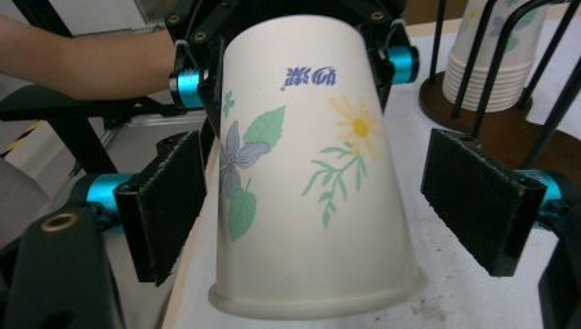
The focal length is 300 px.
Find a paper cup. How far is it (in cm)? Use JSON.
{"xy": [317, 258], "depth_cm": 6.9}
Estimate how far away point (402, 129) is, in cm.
31.5
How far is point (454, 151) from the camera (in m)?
0.089
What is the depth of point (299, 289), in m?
0.068
